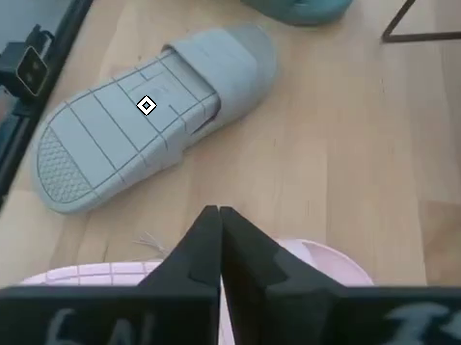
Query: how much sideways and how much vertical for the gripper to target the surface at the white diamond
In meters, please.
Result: Left: 0.055 meters / up: 0.011 meters
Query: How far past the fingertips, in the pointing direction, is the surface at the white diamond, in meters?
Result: Approximately 0.209 meters
